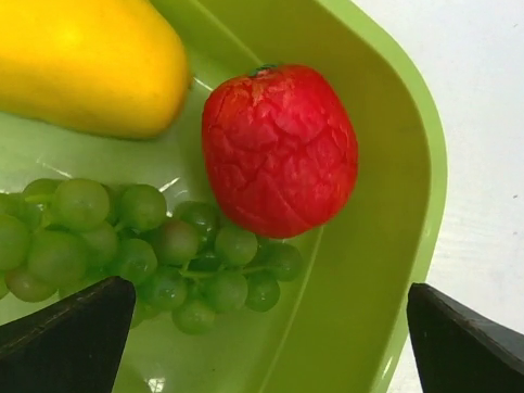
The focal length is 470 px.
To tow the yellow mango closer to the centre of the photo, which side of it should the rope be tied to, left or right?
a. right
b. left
a
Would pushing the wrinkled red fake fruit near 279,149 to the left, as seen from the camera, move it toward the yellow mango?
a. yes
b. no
a
